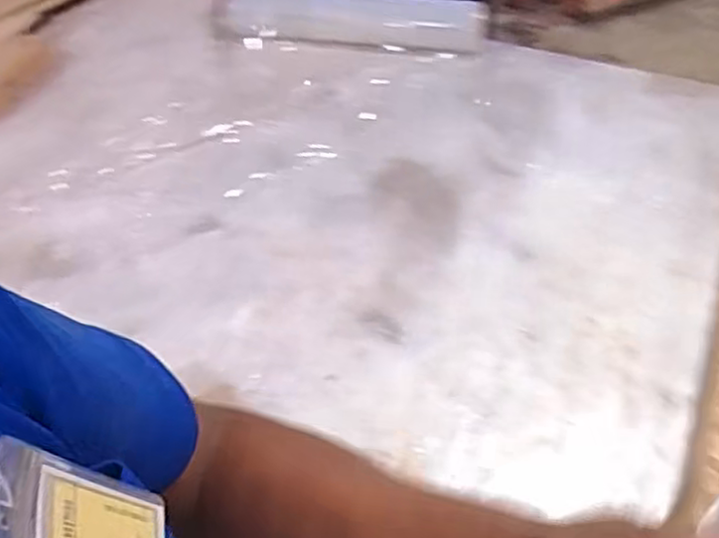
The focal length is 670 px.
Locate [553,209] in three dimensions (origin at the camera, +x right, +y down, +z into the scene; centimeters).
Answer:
(30.7, -9.2, 104.4)

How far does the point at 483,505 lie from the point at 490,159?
0.860 meters

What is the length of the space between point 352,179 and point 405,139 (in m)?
0.167

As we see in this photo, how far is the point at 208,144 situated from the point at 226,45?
340 millimetres

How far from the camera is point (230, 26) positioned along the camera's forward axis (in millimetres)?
1457

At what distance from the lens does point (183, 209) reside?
1.106 m

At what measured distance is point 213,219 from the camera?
1083mm

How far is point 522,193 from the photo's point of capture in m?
1.067

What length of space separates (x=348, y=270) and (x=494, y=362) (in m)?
0.260

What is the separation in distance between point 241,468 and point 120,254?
71.8cm

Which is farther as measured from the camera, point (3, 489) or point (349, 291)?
point (349, 291)

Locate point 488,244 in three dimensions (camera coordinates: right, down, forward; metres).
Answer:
(0.194, -0.035, 0.999)

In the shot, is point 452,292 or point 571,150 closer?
point 452,292

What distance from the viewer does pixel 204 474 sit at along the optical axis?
1.284 ft

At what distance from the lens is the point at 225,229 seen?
105.4 cm

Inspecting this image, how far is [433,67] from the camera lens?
1355 mm

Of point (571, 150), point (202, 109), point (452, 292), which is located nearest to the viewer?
point (452, 292)

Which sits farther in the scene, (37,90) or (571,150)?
(37,90)

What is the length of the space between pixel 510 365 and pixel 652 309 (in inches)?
8.78

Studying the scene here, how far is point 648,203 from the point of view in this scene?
105.4cm

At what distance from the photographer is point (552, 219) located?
3.381ft

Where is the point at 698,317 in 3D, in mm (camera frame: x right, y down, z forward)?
(453, 63, 851)

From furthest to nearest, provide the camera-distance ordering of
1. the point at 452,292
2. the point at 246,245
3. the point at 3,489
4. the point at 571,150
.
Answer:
the point at 571,150, the point at 246,245, the point at 452,292, the point at 3,489
